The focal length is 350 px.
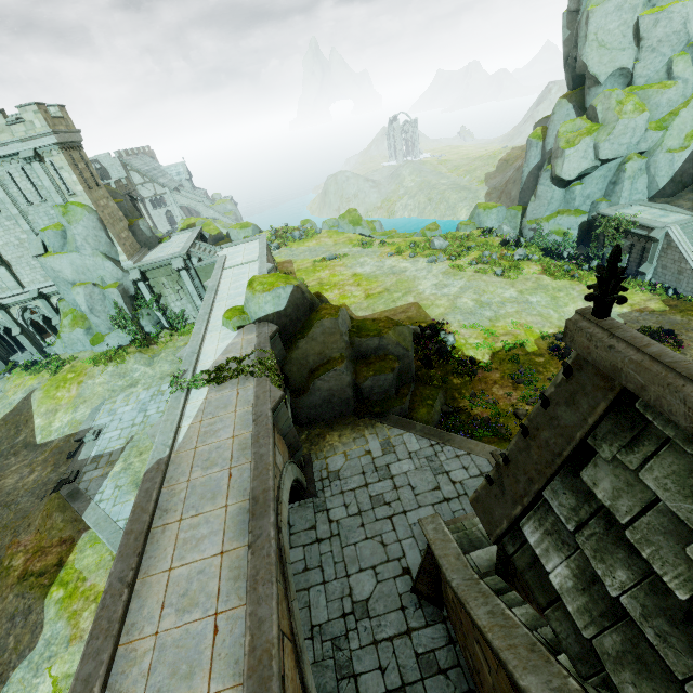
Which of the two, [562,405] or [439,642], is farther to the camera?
[439,642]

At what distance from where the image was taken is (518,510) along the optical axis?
199 inches

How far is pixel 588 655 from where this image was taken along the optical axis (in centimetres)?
399

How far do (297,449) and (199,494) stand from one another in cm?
480

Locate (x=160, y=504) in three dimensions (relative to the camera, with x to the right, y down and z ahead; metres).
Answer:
(-5.45, 4.63, 10.17)

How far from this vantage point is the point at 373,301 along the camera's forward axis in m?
27.6

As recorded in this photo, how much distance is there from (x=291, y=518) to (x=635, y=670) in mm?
12377

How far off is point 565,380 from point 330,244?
39.2 meters

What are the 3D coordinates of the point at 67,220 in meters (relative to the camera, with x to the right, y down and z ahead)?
(-19.84, -8.98, 24.66)

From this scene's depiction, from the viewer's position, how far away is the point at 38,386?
26031mm

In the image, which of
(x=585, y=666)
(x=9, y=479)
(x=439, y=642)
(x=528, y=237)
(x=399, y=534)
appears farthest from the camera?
(x=528, y=237)

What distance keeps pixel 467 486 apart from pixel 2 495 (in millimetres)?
25323

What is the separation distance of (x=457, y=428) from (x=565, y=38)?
40.2 meters

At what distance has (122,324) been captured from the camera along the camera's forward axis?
90.5 feet

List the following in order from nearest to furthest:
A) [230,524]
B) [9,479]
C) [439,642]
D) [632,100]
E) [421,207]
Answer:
1. [230,524]
2. [439,642]
3. [9,479]
4. [632,100]
5. [421,207]

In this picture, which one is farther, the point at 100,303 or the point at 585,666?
the point at 100,303

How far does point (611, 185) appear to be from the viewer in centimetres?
2753

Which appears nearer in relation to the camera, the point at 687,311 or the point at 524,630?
the point at 524,630

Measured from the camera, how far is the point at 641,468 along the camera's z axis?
3.75 m

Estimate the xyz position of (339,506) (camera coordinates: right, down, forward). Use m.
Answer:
(-0.29, 6.53, 14.17)

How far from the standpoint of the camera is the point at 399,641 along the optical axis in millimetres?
10297

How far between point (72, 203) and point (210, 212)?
45138mm

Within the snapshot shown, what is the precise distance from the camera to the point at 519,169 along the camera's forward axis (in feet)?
186
